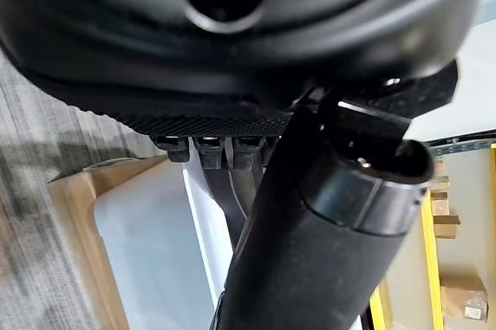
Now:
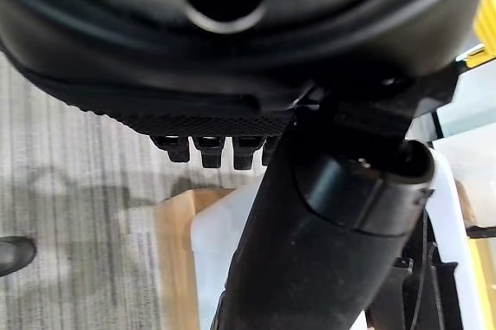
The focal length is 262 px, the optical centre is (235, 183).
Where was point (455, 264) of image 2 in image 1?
hidden
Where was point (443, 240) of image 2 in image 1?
hidden
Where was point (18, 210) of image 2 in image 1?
out of view
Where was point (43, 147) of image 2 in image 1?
out of view
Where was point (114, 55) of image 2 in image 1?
on the gripper
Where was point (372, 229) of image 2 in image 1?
on the gripper
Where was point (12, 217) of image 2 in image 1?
out of view
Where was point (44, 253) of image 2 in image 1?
out of view
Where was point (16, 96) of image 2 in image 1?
out of view
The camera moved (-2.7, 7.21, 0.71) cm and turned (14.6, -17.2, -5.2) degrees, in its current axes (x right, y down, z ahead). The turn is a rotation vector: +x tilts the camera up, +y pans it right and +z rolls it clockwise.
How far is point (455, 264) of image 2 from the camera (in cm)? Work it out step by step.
In image 1: hidden, so can't triangulate
Depth ≈ 43.9 cm
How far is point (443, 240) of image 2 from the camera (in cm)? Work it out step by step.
In image 1: hidden, so can't triangulate
Depth ≈ 45.9 cm
